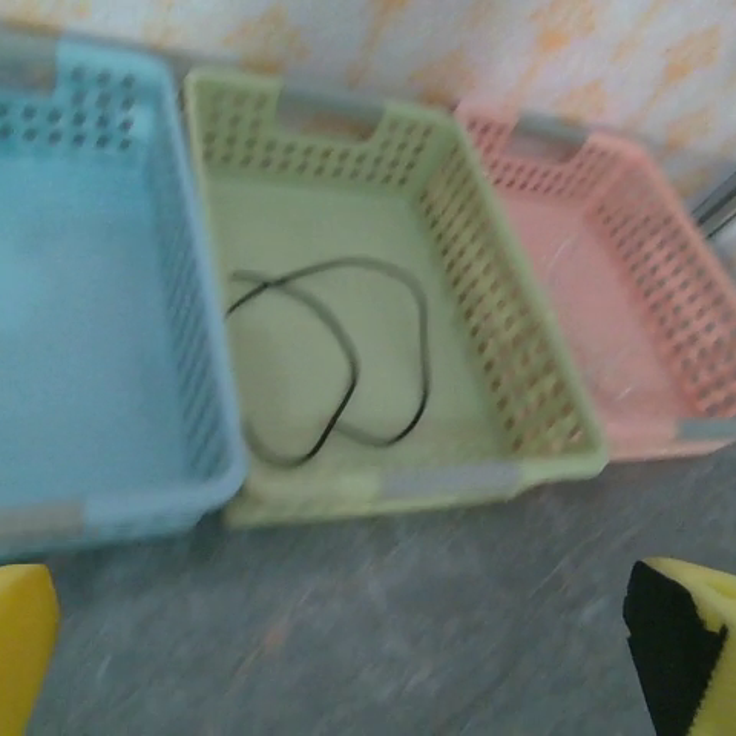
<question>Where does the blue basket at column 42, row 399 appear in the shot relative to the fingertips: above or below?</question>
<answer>above</answer>
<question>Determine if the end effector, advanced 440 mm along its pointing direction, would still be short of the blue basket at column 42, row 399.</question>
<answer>no</answer>
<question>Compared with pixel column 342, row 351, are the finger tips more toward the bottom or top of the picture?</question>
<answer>bottom</answer>
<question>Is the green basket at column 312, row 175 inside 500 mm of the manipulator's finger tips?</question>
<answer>yes</answer>
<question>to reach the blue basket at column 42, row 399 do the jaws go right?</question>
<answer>no</answer>
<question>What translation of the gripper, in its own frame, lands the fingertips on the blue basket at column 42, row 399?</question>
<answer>left 158 mm / down 82 mm / forward 210 mm</answer>
